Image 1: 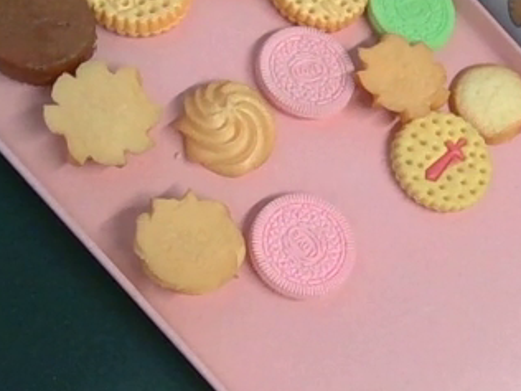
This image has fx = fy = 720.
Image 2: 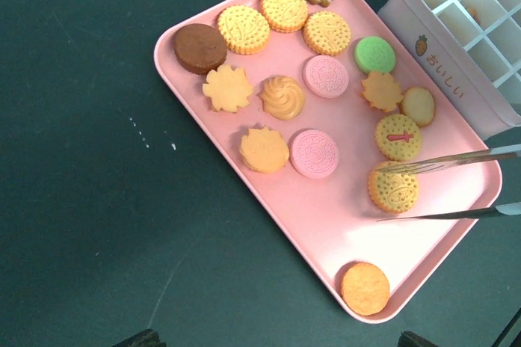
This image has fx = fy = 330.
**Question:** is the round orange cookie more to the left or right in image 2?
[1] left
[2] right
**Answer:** 2

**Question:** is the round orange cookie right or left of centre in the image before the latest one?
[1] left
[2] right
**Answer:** 2

